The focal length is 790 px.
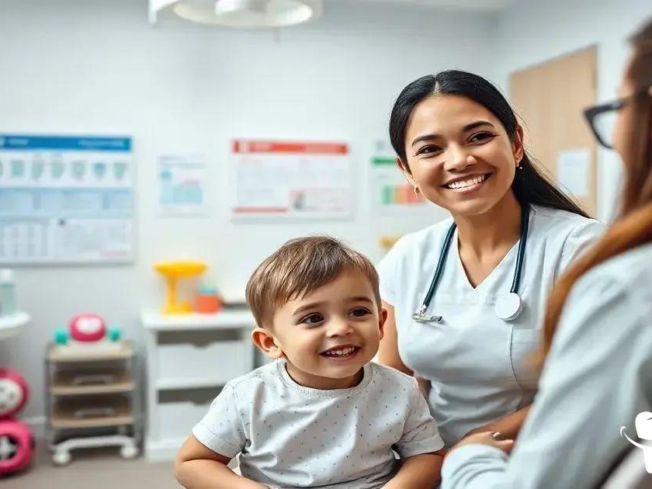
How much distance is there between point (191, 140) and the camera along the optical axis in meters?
4.11

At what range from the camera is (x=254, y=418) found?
133cm

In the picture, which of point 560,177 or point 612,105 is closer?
point 612,105

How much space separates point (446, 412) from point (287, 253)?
18.5 inches

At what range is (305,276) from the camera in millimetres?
1325

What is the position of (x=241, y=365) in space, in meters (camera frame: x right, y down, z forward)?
(-0.40, 0.58, 3.81)

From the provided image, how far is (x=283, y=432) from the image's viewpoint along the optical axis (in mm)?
1323

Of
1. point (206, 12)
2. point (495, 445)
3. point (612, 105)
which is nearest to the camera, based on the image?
point (612, 105)

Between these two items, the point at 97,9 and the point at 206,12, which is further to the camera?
the point at 97,9

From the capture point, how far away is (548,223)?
1515 millimetres

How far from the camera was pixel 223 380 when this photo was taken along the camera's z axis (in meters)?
3.79

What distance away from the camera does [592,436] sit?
2.42ft

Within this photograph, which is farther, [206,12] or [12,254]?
[12,254]

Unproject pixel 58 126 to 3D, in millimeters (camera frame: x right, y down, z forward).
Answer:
(-1318, -584, 3983)

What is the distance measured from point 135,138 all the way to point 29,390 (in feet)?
4.48

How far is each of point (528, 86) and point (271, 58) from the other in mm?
1355

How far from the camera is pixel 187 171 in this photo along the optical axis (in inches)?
162

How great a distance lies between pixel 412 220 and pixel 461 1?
1206 millimetres

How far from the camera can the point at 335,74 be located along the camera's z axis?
4.28 m

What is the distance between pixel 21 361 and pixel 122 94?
1417mm

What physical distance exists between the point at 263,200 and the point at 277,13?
125 centimetres

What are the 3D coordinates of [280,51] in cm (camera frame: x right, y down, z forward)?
(-24, -101, 419)

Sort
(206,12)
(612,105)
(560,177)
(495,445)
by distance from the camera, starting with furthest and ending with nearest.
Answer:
(560,177), (206,12), (495,445), (612,105)
